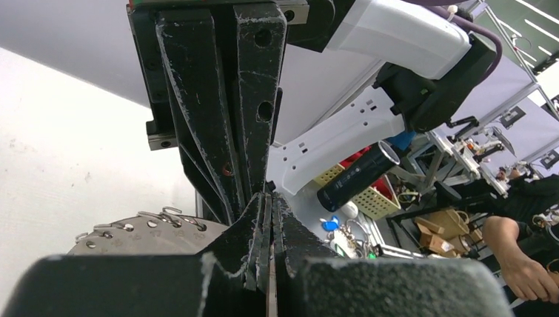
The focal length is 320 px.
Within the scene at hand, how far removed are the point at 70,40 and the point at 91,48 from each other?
31mm

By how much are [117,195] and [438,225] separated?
3427 millimetres

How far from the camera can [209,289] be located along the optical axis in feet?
0.11

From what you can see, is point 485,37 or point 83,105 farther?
point 83,105

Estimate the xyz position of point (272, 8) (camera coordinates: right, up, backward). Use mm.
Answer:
(-3, 65, -138)

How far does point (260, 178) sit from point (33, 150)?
402mm

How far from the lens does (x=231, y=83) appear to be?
5.81 inches

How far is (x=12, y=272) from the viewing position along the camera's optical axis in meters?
0.32

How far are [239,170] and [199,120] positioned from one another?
1.22 inches

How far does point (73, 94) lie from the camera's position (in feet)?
1.68

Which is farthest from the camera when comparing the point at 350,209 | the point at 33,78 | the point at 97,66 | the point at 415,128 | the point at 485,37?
the point at 350,209

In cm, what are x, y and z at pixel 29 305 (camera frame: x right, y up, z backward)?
(-2.4, -1.4, -3.0)

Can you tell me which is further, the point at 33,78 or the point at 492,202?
the point at 492,202

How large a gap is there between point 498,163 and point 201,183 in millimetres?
3812

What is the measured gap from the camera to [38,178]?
39.2 cm

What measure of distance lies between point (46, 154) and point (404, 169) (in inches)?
142.72

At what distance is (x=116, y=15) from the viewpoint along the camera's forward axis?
20.43 inches

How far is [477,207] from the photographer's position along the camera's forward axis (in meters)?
3.16

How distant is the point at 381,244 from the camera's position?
82.9cm

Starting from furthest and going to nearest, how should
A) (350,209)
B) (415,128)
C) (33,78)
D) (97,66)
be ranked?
1. (350,209)
2. (97,66)
3. (33,78)
4. (415,128)

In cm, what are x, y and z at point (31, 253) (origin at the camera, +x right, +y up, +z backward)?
(-26.6, -10.2, -33.6)

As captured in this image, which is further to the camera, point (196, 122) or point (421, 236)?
point (421, 236)

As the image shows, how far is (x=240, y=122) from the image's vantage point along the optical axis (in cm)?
15.2
